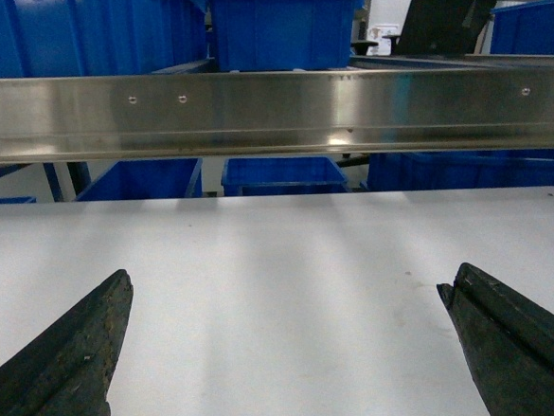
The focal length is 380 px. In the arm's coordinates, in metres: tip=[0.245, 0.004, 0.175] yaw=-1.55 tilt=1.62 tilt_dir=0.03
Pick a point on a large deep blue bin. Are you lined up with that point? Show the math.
Large deep blue bin: at (62, 18)
Where the gripper would land if lowered vertically: below the picture
Error right in the picture: about -0.220 m
Error up in the picture: about 0.376 m
Picture right, in the arm's axes = (cos(yaw), sin(yaw)) = (cos(-1.55), sin(-1.55)) = (0.021, -1.000)
Picture up, in the arm's axes = (-sin(yaw), cos(yaw)) = (1.000, 0.021)
Move = error right * picture right + error up * picture up = -0.220 * (0.021, -1.000) + 0.376 * (1.000, 0.021) = (0.371, 0.228) m
Target = tip + move = (0.245, 0.004) + (0.371, 0.228) = (0.616, 0.232) m
Distance to move = sqrt(0.371^2 + 0.228^2) = 0.435 m
Lined up (within 0.02 m)? 0.435 >= 0.02, so no
